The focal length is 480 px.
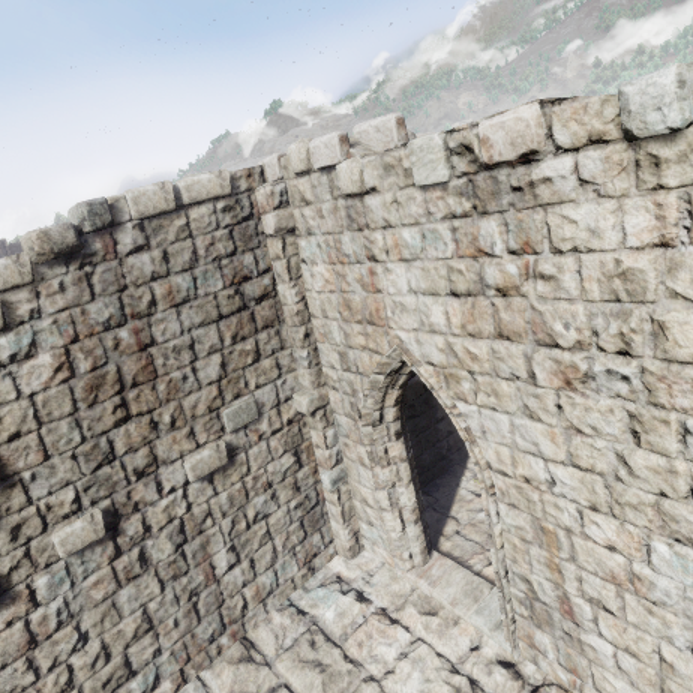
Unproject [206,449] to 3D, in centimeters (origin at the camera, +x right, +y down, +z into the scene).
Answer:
(-206, 147, 714)

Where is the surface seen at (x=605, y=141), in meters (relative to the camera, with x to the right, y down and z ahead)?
(1.90, -1.52, 3.45)

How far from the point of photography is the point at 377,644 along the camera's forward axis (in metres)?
7.32

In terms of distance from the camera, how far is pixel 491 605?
24.1 feet

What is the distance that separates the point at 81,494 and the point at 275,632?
3.78 metres

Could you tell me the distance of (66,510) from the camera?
6151 millimetres

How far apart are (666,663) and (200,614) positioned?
231 inches

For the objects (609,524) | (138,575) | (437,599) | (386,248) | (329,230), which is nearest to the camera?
(609,524)

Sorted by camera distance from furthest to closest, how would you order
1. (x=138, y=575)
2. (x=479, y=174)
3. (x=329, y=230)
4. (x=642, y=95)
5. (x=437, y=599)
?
(x=437, y=599) > (x=138, y=575) > (x=329, y=230) > (x=479, y=174) > (x=642, y=95)

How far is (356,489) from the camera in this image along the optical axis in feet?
27.5

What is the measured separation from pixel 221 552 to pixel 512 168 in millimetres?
6718

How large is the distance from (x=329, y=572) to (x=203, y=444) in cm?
344

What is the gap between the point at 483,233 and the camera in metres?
4.54

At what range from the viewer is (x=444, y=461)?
34.9 ft

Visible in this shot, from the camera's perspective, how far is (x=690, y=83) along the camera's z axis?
2.94 metres

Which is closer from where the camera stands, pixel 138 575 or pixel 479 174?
pixel 479 174

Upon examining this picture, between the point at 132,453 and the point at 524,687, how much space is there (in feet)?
18.8

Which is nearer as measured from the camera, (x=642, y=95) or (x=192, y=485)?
(x=642, y=95)

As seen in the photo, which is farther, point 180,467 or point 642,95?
point 180,467

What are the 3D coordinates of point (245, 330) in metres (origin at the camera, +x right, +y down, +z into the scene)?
(-1.54, -0.26, 7.21)

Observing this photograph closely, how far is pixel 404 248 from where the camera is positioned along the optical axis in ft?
17.7

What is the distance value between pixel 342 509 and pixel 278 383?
2.53 m

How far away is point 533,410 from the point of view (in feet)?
16.1
